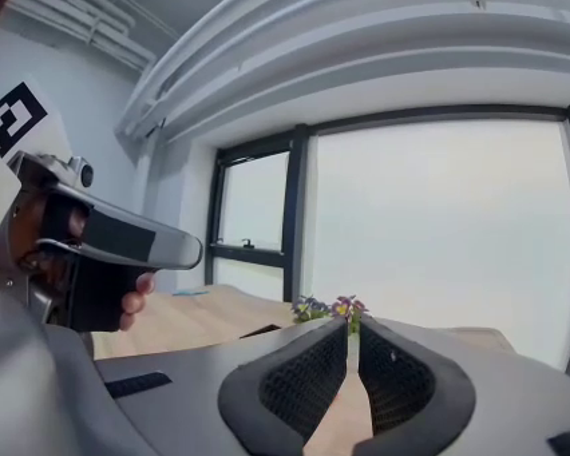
measured depth of pixel [210, 332]: 609 mm
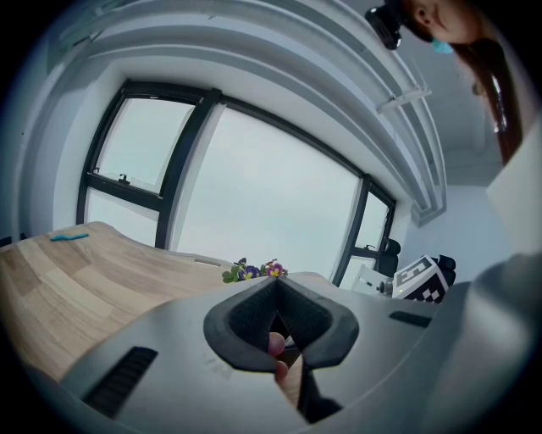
measured depth of pixel [279, 218]: 1009 mm
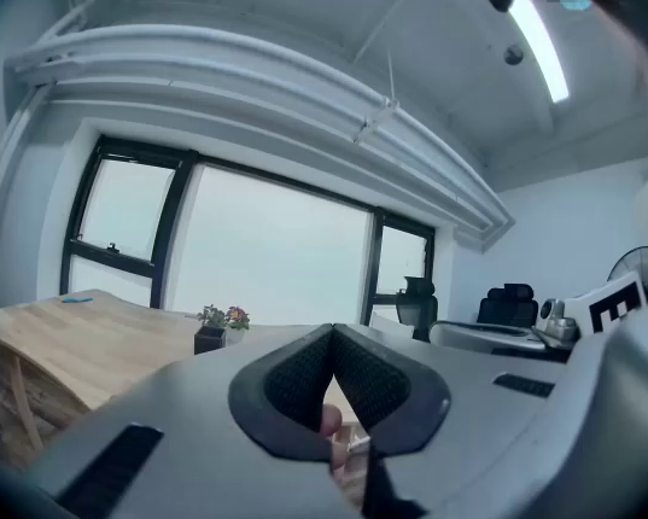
measured depth of pixel [332, 286]: 1558 mm
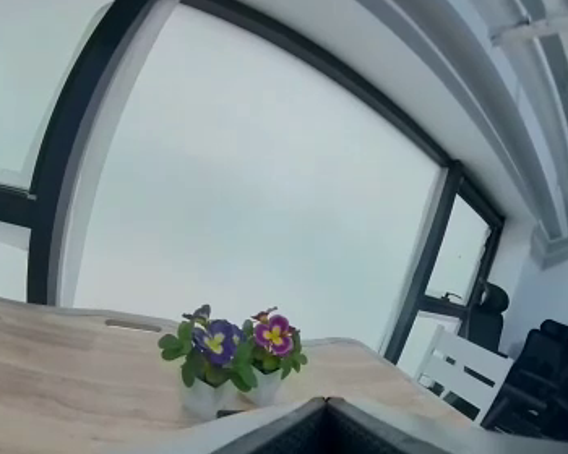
measured depth of pixel [229, 94]: 864 mm
